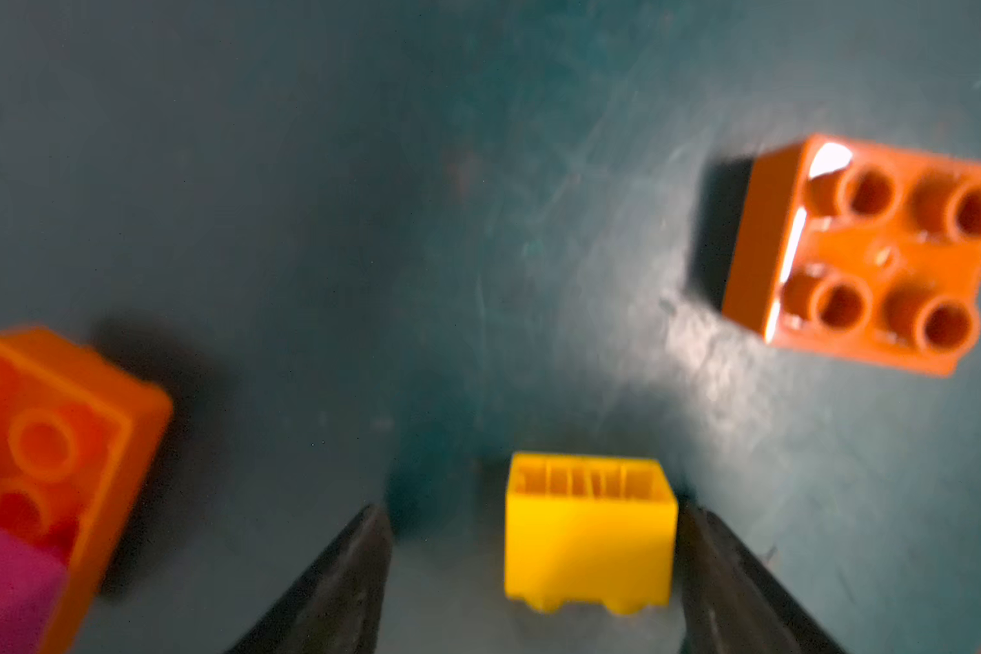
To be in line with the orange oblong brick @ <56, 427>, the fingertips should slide 3.6 inches to the left.
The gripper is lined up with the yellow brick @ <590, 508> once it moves 0.4 inches to the right and 0.8 inches up.
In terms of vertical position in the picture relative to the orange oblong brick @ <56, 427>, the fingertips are further down.
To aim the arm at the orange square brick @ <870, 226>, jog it 2.0 inches to the right and 2.6 inches up.
